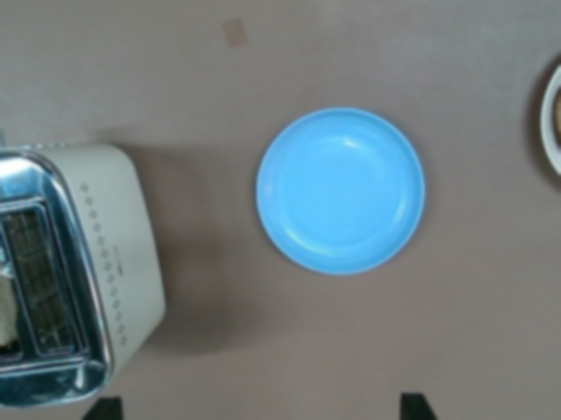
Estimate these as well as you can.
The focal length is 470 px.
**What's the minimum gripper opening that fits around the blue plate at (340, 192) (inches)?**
8.0 inches.

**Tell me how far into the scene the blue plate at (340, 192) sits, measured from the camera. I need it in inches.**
22.6 inches.

